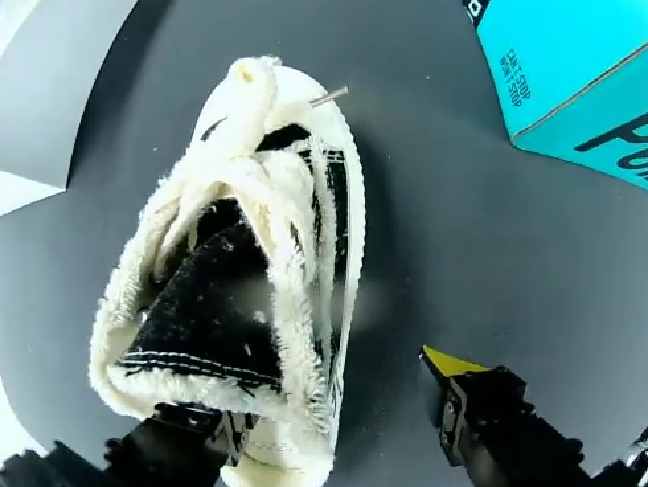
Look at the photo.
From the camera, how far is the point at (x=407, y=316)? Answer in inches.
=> 6.4 in.
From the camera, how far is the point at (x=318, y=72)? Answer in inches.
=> 6.9 in.
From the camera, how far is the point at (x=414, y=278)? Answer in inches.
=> 6.4 in.
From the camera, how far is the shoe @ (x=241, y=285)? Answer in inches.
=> 3.0 in.
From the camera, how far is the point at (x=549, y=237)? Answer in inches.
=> 6.3 in.
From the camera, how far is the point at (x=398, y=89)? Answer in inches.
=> 6.8 in.
